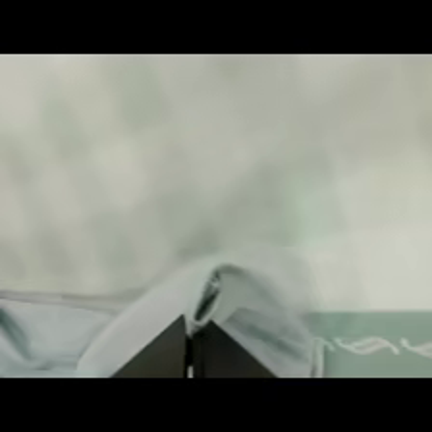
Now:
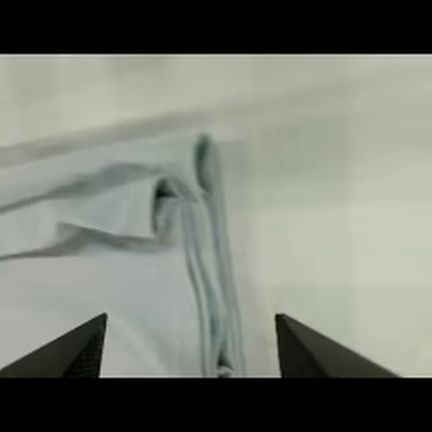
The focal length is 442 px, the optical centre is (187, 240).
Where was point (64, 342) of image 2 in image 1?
on the gripper
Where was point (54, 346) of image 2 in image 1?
on the gripper
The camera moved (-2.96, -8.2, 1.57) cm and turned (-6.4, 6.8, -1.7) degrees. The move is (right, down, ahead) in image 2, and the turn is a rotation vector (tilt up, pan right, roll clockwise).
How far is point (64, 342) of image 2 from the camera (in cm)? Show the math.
In image 1: it moves with the camera, so can't triangulate
Depth ≈ 15.9 cm
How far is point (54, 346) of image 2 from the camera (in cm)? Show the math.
In image 1: it moves with the camera, so can't triangulate
Depth ≈ 15.6 cm
